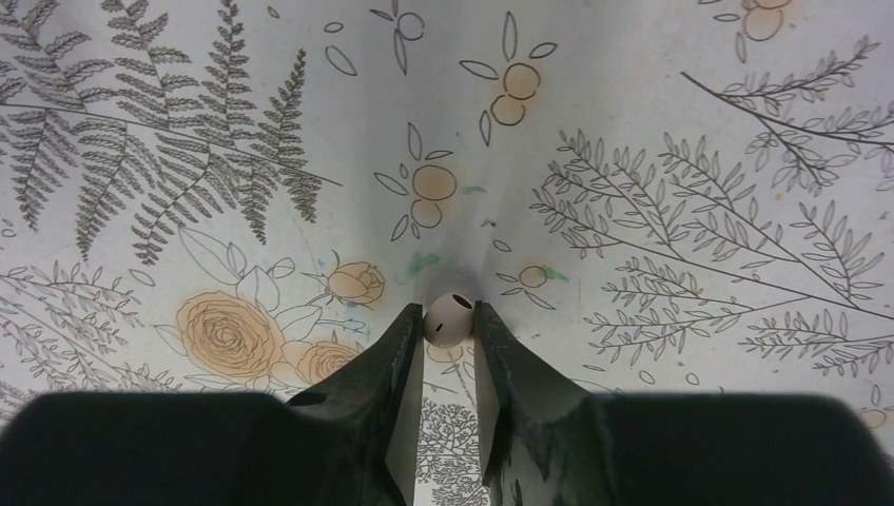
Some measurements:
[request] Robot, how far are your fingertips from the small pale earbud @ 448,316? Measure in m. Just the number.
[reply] 0.001
